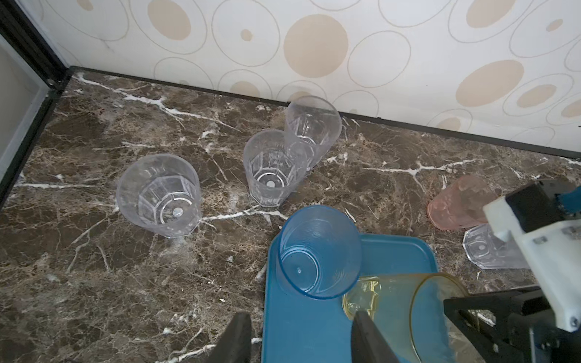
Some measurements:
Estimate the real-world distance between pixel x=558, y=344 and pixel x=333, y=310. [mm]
I'd say 229 mm.
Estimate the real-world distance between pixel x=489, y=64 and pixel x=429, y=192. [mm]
I'd say 227 mm.
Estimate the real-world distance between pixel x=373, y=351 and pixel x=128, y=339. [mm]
I'd say 337 mm.
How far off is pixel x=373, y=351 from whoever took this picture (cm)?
Estimated at 7.1 cm.
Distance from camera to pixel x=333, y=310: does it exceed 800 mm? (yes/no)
No
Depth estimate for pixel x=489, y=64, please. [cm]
It's 41.8 cm away.
